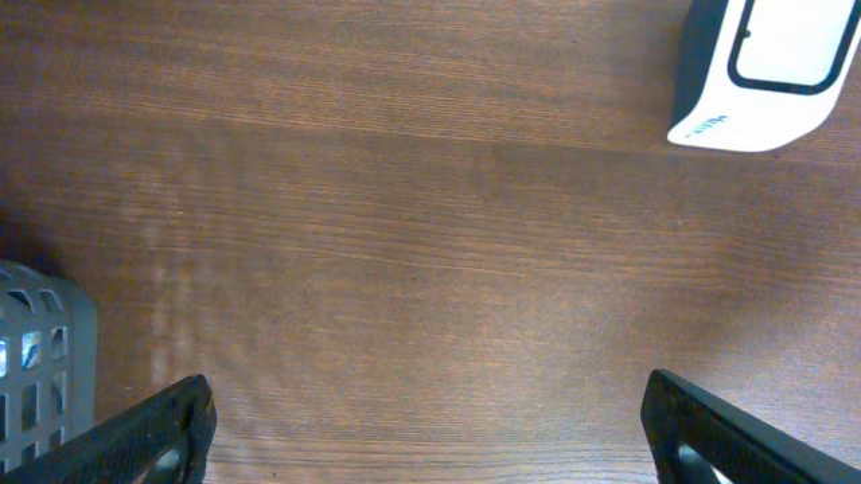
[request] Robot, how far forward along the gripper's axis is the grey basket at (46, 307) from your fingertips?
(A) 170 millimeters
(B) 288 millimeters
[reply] (A) 170 millimeters
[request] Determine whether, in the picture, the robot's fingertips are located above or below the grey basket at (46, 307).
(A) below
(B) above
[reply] (A) below
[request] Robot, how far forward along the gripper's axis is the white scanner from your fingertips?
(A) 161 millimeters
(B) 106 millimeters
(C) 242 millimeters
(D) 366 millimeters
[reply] (C) 242 millimeters
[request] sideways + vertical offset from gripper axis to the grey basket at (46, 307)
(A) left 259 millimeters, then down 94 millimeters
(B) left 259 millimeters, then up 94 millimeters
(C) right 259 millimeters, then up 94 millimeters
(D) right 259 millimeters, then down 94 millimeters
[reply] (A) left 259 millimeters, then down 94 millimeters
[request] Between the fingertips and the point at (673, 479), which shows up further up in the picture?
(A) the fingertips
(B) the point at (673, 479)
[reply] (A) the fingertips
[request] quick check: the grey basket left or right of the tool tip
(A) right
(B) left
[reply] (B) left
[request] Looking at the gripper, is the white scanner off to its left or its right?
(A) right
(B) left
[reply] (A) right
